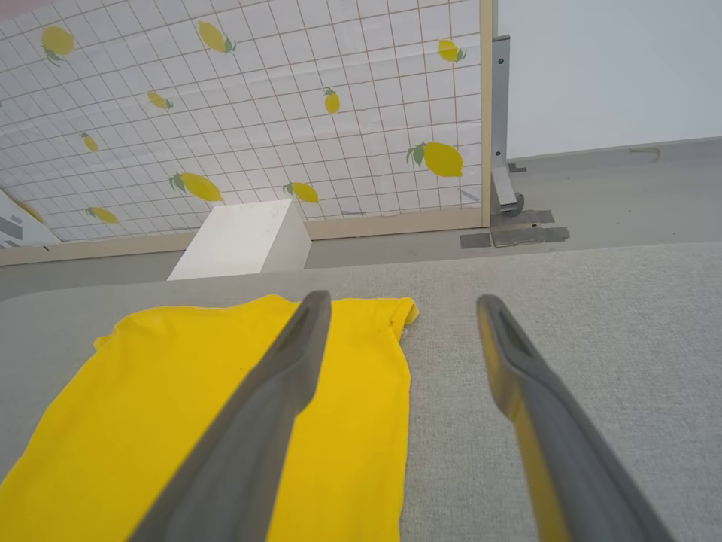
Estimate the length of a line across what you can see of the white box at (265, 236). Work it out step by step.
Actual span ≈ 26.8 cm
Edges: (190, 242), (307, 233)
Span in pixels = √((307 - 190)² + (242 - 233)²) = 117 px
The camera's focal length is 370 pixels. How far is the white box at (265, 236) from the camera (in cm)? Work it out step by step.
Distance from the camera = focal length · actual span / span in pixels = 370 · 26.8 / 117 = 84.8 cm
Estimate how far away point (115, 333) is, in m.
0.361
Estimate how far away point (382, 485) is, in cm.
23.2
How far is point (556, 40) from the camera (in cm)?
73.3
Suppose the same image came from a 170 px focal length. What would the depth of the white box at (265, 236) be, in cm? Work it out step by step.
Distance from the camera = focal length · actual span / span in pixels = 170 · 26.8 / 117 = 38.9 cm
